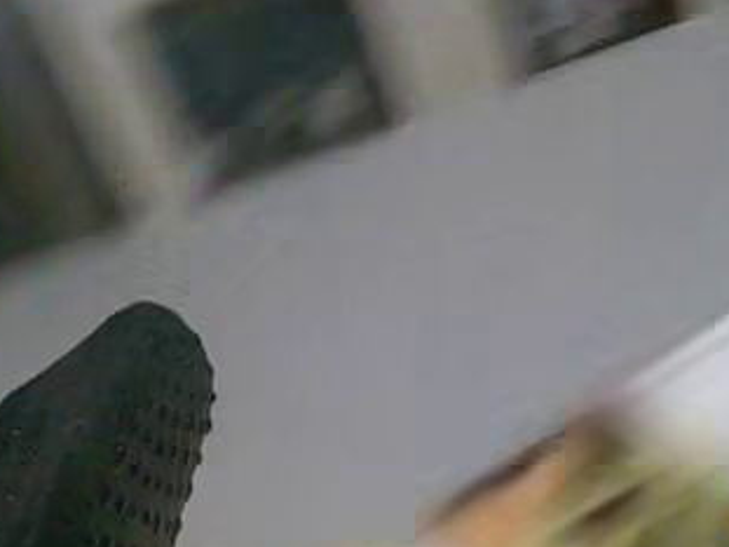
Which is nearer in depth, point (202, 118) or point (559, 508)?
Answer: Point (559, 508).
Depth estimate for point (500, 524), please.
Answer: About 195 millimetres.
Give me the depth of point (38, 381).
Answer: About 83 millimetres.
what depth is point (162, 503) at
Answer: About 91 millimetres.
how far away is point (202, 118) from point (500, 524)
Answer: About 868 millimetres.
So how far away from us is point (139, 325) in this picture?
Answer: About 95 millimetres.
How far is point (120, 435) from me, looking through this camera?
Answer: About 80 millimetres.
